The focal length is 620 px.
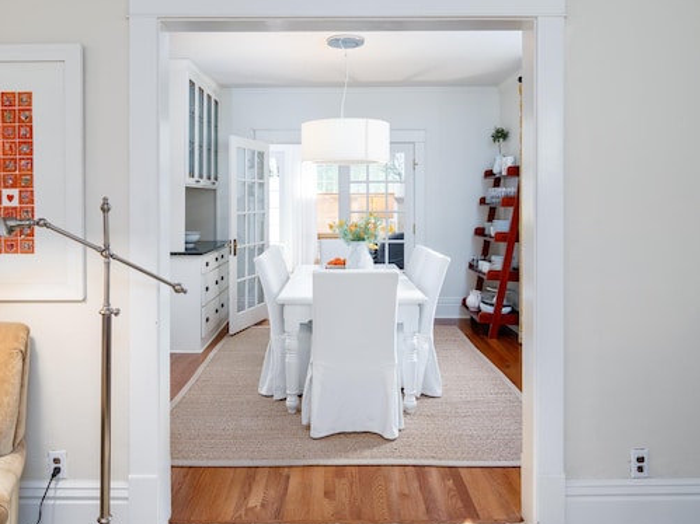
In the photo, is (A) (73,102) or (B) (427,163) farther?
(B) (427,163)

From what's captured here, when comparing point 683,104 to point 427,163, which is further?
point 427,163

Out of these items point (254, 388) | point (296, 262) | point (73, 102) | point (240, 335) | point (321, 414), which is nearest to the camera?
point (73, 102)

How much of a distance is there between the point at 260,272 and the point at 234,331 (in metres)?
2.25

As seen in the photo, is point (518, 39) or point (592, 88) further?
point (518, 39)

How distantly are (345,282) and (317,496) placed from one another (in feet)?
3.30

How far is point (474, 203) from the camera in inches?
258

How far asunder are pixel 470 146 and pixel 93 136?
16.0 ft

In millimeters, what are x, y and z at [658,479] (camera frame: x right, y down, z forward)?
(1133, 800, 2340)

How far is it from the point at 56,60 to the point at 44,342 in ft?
3.32

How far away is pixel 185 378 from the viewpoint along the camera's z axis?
169 inches

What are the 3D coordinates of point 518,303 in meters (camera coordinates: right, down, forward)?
(1.58, 0.39, 5.93)

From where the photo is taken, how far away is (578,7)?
223 centimetres

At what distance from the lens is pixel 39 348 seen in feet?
7.41

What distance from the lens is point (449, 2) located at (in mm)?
2201

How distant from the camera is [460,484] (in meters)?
2.77

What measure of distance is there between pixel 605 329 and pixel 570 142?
2.28 feet

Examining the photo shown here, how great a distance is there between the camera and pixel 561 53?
7.28 feet

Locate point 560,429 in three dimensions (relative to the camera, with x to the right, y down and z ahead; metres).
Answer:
(0.76, 0.61, 2.29)

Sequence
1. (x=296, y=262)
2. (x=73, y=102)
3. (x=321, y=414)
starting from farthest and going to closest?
(x=296, y=262) → (x=321, y=414) → (x=73, y=102)

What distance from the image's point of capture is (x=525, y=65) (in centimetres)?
233

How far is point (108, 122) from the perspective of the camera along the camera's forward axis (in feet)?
7.25

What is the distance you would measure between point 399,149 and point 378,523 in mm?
4711
